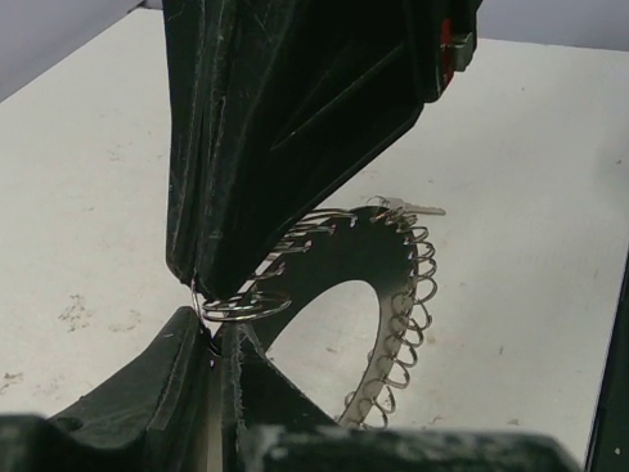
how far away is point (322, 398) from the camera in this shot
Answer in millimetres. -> Around 352 millimetres.
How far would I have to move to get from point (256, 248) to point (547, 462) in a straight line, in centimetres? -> It's about 10.9 centimetres.
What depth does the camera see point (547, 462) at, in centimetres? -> It's roughly 3.3 centimetres from the lens.
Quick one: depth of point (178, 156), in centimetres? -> The depth is 13.6 centimetres.
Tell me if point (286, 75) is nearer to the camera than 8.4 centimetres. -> No.
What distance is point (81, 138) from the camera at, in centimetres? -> 59.7 centimetres or so.
